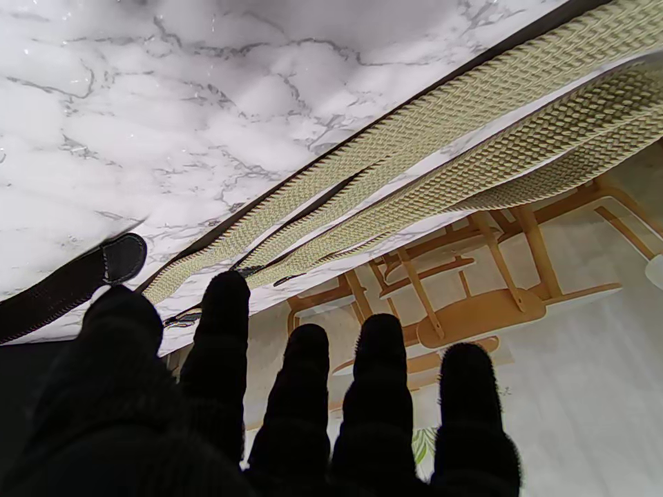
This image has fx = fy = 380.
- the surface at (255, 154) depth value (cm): 21.2
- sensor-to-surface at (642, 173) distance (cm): 57.7
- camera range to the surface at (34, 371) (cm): 37.9
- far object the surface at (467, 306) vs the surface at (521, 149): surface at (467, 306)
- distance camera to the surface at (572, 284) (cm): 56.7
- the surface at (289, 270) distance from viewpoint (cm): 40.8
